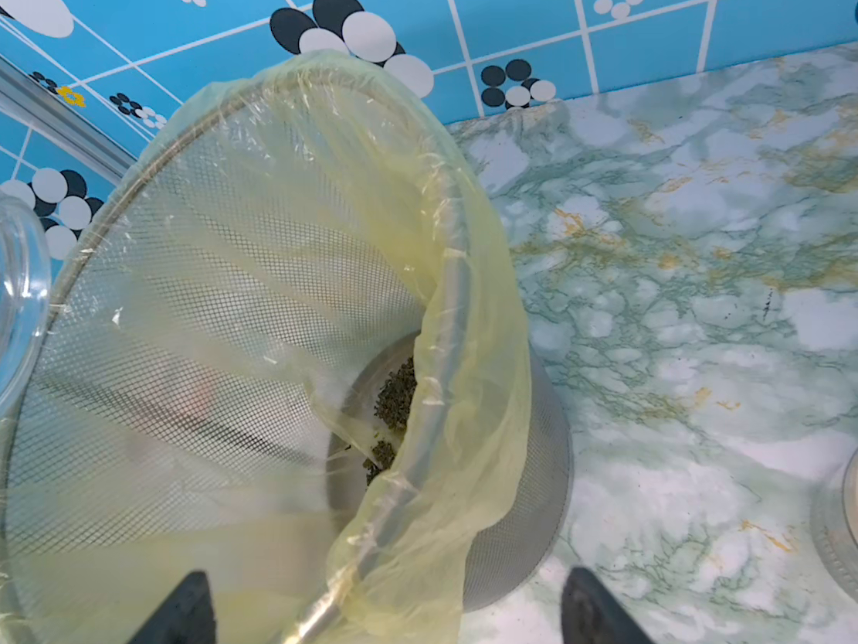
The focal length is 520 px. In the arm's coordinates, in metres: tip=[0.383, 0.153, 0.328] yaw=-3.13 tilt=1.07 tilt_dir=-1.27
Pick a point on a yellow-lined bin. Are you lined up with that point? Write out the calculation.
Yellow-lined bin: at (243, 115)
Where the gripper would land, going straight down: (603, 628)
Gap right in the image ≈ -0.104 m
Gap up in the image ≈ 0.224 m
Image right, in the arm's axes = (cos(yaw), sin(yaw)) = (cos(-3.13), sin(-3.13)) = (-1.000, -0.012)
Image up, in the arm's axes = (-sin(yaw), cos(yaw)) = (0.012, -1.000)
Move = gap right × image right + gap up × image up = -0.104 × (-1.000, -0.012) + 0.224 × (0.012, -1.000) = (0.107, -0.223) m
Target = tip + move = (0.383, 0.153) + (0.107, -0.223) = (0.490, -0.070) m
Length of the move = √(0.107² + (-0.223)²) = 0.247 m
Lined up (within 0.02 m)? 0.247 ≥ 0.02, so no
